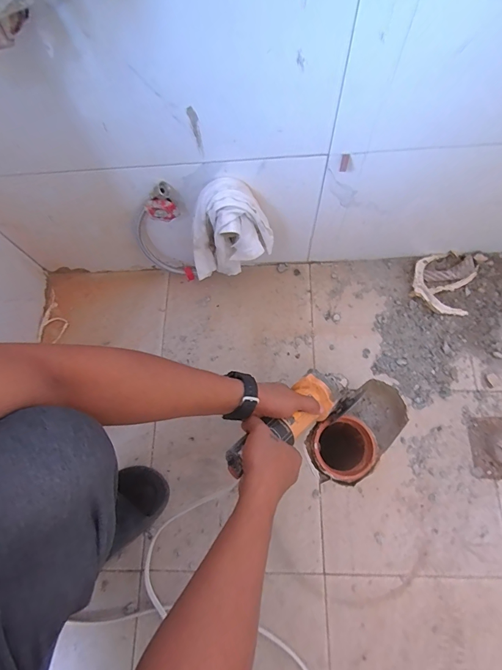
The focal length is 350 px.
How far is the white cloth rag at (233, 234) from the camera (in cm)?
55.7
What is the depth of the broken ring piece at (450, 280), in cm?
68.0
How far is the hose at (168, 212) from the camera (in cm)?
61.8
